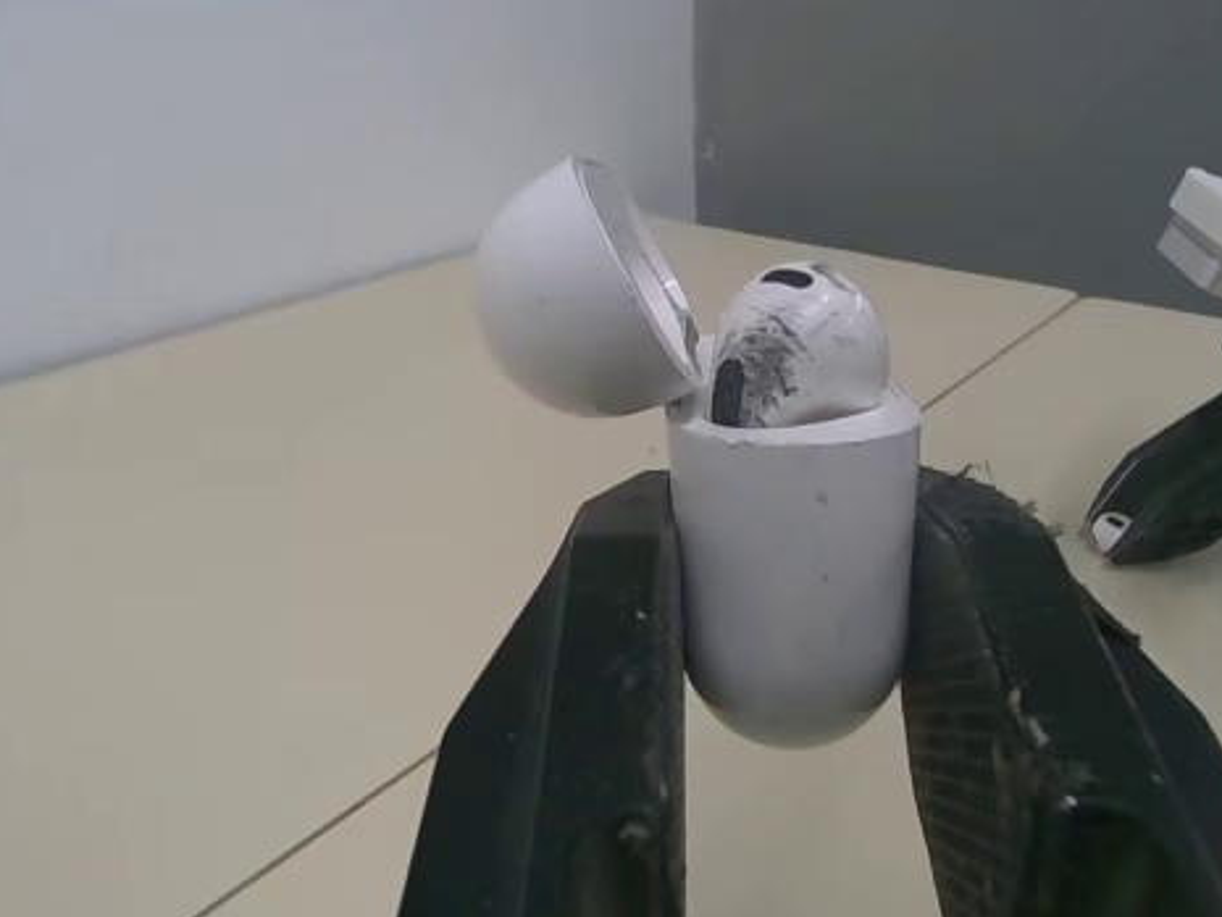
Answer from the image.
Pushing the lid over toward the earbud at (802, 340): right or left, camera view?
Right
To drag a cursor across this photo from the earbud at (802, 340) to the lid, which way would you move the mouse, left or right?
Left
